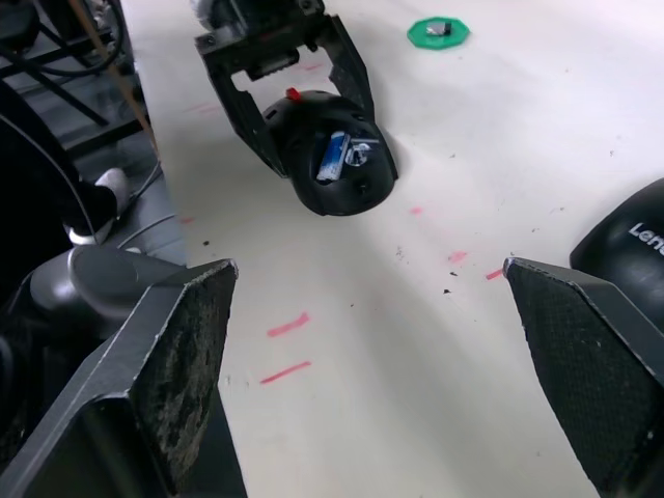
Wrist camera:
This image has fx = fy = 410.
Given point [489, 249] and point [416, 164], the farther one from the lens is point [416, 164].
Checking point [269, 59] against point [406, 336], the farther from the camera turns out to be point [269, 59].
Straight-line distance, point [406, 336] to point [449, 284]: 1.3 in.
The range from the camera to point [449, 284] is 7.4 in.
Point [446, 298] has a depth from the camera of 7.2 in.
